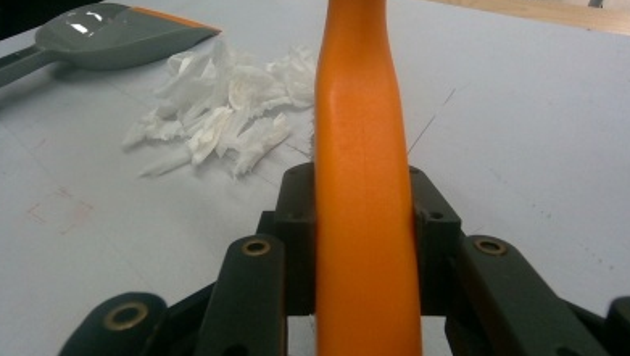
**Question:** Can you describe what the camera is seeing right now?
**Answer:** A dark gripper is holding an orange handle that runs up the middle of the view. Behind it, on a pale surface with some scattered marks, there is a pile of crumpled white paper or tissue. A gray dustpan with an orange edge lies at the upper left.

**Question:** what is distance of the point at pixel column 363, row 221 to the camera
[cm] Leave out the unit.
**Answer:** 7.7

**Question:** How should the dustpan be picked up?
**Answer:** Grip it by its handle.

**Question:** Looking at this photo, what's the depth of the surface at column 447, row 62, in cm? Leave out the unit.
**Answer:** 30.7

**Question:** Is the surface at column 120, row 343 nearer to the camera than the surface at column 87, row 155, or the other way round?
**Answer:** surface at column 120, row 343

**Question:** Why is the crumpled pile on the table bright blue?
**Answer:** It isn't blue; it's white.

